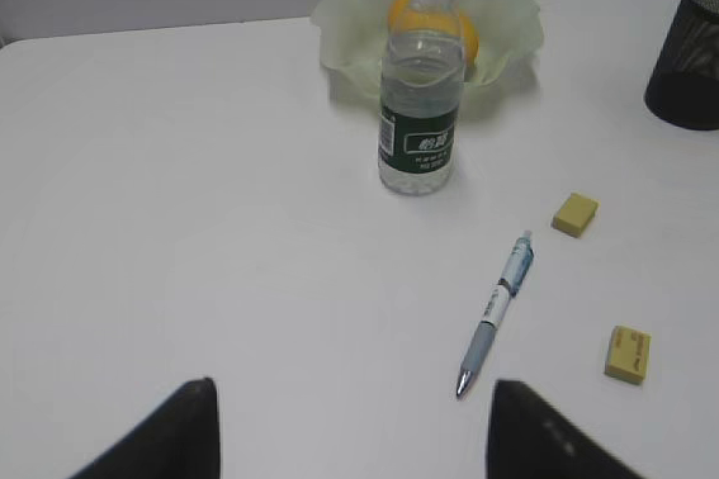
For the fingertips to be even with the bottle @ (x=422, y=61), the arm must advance 0.34 metres.
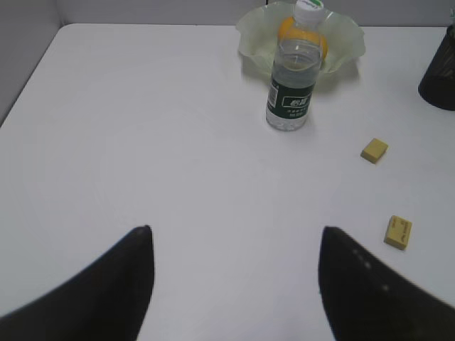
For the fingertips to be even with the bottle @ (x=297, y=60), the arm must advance 0.33 metres.
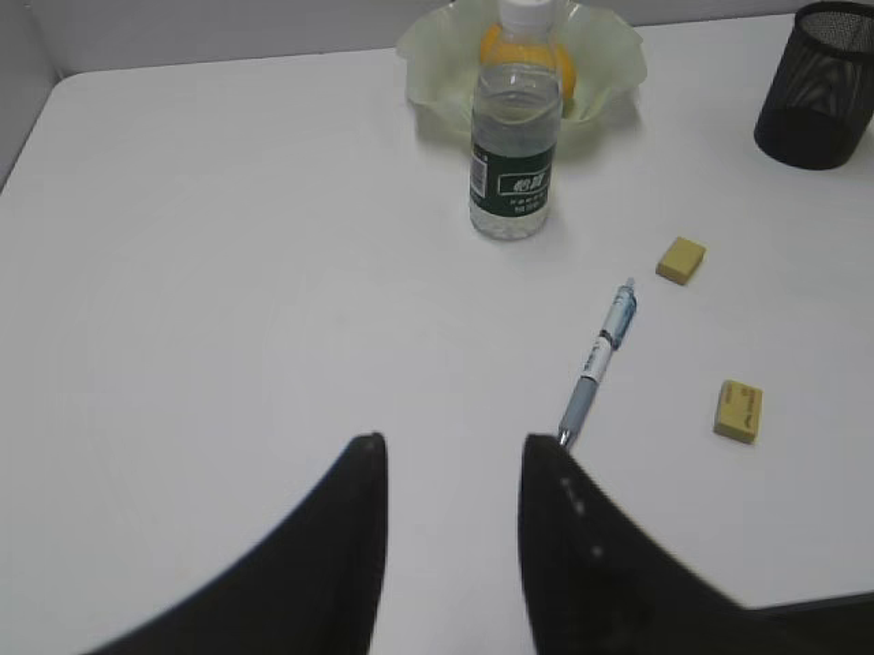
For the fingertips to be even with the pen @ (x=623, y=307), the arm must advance 0.31 metres.
